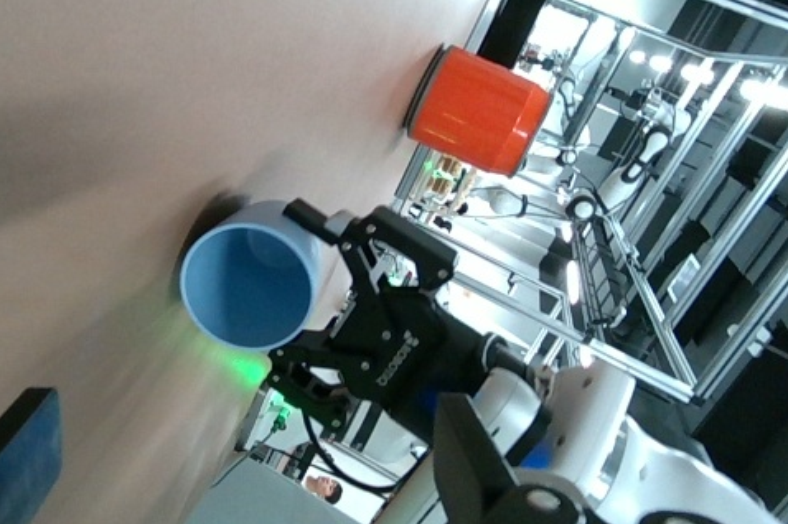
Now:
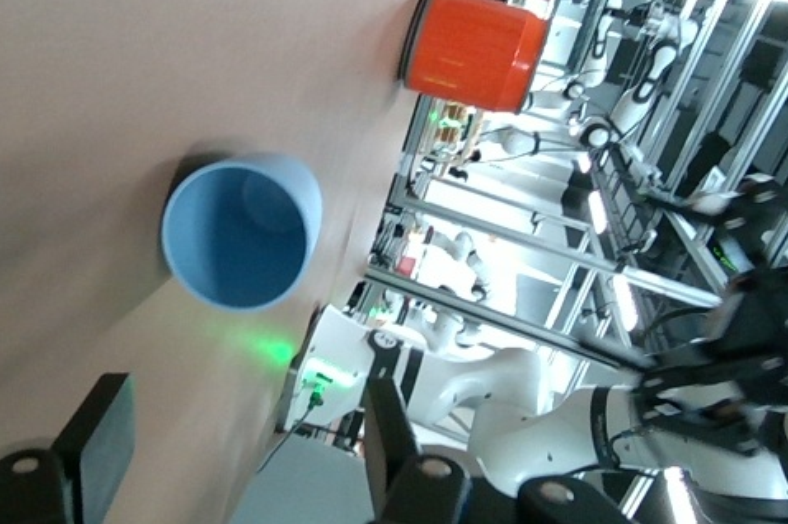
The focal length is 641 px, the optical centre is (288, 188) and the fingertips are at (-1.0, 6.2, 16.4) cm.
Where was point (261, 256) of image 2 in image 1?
[259, 295]
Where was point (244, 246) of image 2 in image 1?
[246, 283]
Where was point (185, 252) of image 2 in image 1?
[198, 295]
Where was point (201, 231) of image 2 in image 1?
[214, 275]
